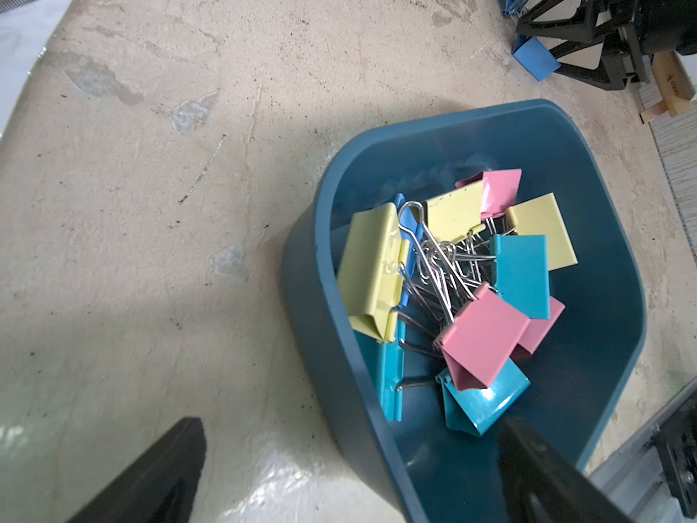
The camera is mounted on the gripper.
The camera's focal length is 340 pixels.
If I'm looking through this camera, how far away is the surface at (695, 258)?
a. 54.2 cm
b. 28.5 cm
a
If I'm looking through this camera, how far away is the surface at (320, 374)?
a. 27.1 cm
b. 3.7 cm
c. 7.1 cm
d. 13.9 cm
d
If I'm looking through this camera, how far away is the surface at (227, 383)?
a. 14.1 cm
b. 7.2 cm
a
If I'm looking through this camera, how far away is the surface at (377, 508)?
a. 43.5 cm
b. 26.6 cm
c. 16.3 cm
c
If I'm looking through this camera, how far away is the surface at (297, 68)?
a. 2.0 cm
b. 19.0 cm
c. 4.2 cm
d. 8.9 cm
b
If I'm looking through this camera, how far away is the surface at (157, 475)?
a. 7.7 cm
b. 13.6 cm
a
